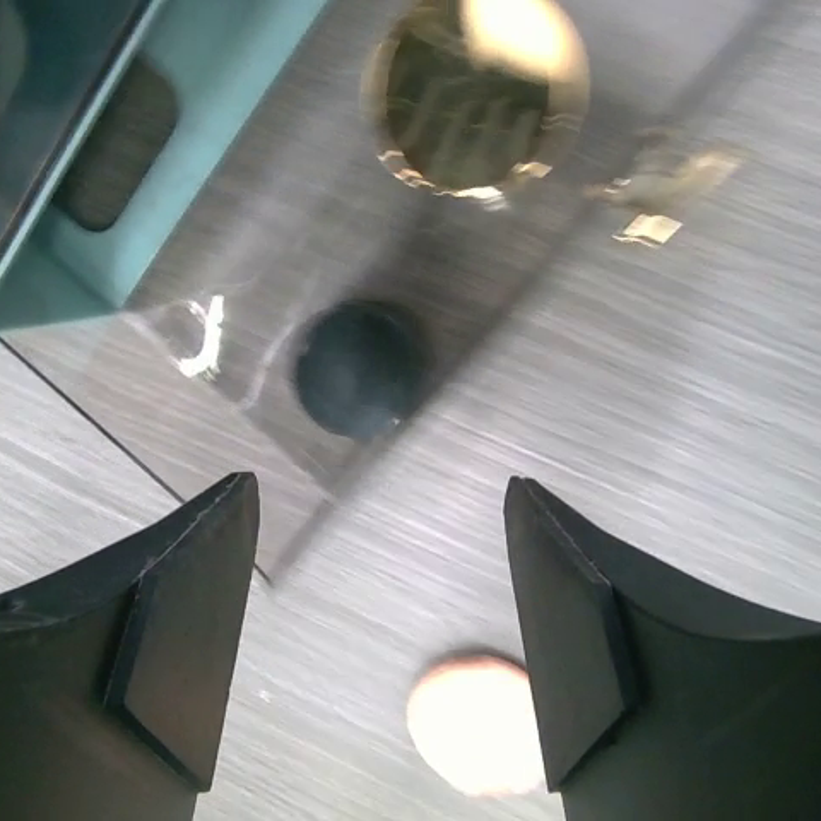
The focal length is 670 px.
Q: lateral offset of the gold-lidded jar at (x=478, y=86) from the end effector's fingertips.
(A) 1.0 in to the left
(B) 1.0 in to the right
B
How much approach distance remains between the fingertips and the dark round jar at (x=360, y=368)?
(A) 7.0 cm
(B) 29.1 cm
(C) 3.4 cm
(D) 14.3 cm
A
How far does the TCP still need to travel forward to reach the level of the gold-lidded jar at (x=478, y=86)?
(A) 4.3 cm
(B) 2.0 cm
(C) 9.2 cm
C
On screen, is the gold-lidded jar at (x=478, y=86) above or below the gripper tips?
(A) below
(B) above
B
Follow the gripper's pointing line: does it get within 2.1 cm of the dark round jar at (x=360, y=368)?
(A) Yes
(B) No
B
